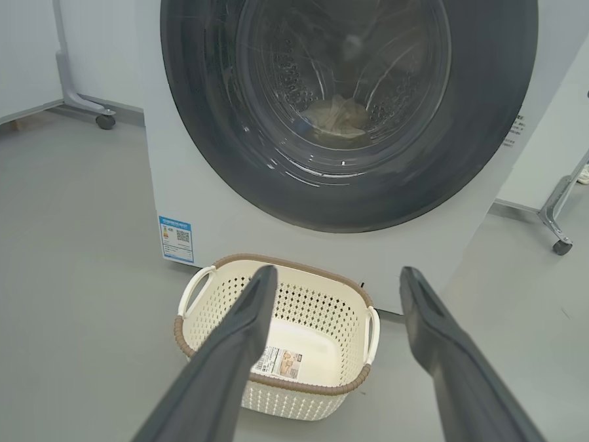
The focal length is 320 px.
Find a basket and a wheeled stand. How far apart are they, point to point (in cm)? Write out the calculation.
Basket: pixel (312, 368), depth: about 58.7 cm
Wheeled stand: pixel (105, 120), depth: about 120.3 cm
Offset across the image: about 108.3 cm
Depth offset = 120.3 - 58.7 = 61.6 cm
Distance = sqrt(offset across the image^2 + depth offset^2) = sqrt(108.3^2 + 61.6^2) = 124.6 cm
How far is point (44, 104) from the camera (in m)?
1.085
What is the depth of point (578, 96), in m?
1.032
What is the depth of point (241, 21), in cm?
43.0
